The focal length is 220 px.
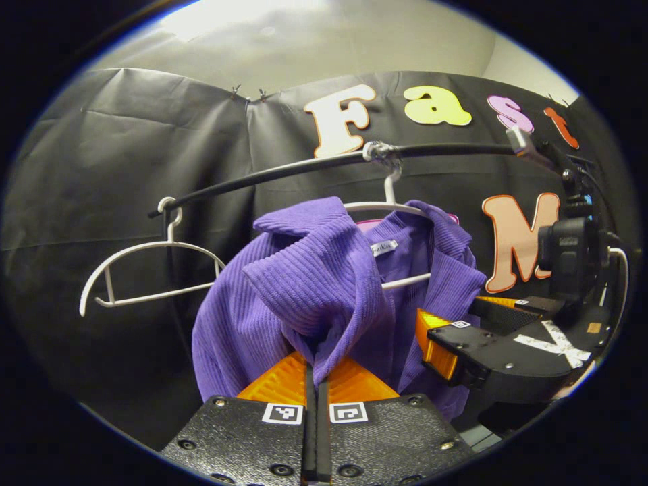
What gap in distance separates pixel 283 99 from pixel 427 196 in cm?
73.7

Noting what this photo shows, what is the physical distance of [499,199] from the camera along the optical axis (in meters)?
0.428

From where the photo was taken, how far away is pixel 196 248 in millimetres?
369

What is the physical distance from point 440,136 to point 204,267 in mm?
785

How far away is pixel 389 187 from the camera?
0.763 ft

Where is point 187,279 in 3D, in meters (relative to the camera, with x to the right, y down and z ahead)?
(-0.337, 0.100, 0.450)

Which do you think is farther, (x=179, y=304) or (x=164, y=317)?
(x=164, y=317)

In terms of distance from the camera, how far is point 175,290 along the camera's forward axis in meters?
0.300

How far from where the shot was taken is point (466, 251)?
0.719 feet

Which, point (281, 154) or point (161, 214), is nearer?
point (161, 214)

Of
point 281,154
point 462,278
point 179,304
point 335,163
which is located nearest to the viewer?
point 462,278

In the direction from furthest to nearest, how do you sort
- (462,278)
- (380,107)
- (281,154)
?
(281,154), (380,107), (462,278)

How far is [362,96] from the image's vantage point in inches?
22.83

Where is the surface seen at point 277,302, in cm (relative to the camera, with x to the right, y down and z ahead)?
(-2.2, 3.2, 9.6)

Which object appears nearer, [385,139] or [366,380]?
[366,380]

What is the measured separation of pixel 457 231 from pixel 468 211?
13.31 inches

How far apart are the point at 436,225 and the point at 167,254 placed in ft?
1.348

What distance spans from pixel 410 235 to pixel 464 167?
0.426 meters

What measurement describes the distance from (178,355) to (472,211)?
0.836 meters

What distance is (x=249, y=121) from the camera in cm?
75.1

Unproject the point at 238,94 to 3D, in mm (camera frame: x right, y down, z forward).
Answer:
(-394, -802, 727)

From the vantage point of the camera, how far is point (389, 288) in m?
0.227

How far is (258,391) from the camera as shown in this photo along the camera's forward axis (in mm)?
73
